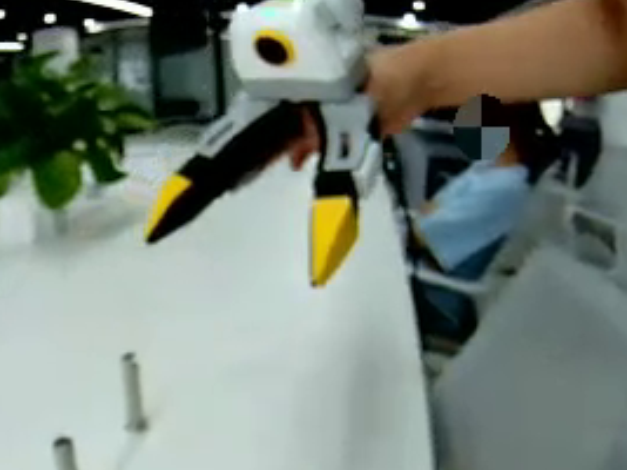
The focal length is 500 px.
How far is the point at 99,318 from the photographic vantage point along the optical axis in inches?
18.40

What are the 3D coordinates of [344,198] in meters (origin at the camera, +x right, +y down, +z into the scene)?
(0.017, -0.020, 0.267)

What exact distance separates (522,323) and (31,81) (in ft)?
2.209

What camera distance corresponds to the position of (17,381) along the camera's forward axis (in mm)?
343

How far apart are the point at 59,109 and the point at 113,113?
10.6 centimetres

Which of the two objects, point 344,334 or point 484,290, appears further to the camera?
point 484,290

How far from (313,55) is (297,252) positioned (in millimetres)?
438

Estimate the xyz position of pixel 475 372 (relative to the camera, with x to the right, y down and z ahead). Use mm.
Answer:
(132, 98, 371)

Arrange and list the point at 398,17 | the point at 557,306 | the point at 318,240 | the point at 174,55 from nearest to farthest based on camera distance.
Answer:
the point at 318,240
the point at 557,306
the point at 174,55
the point at 398,17

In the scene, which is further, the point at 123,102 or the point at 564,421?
the point at 123,102

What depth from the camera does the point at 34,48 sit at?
4963 mm

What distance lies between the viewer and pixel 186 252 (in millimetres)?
668

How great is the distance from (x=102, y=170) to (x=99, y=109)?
0.114 metres

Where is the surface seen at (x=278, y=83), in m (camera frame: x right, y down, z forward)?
(-0.017, -0.098, 0.313)

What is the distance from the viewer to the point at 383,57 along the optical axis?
0.349 m

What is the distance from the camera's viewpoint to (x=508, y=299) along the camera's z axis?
0.375 m

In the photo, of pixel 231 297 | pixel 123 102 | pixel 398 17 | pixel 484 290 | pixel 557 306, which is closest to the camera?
pixel 557 306

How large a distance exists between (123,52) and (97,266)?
5.355m

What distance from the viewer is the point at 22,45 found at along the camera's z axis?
5.075 metres

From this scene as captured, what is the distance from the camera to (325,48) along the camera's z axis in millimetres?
287

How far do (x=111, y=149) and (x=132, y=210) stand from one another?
14.0cm

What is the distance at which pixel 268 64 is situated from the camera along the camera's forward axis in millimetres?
303

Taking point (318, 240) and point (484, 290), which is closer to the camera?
point (318, 240)
